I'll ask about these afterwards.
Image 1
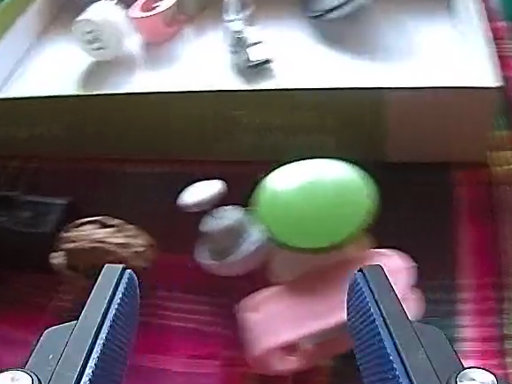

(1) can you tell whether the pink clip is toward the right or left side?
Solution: Left.
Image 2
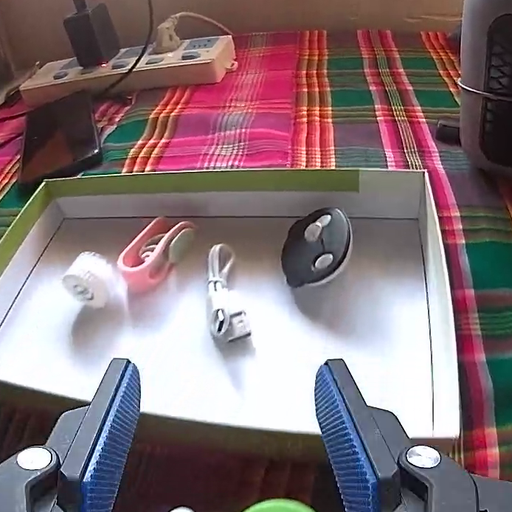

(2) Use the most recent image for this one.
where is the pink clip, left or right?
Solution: Left.
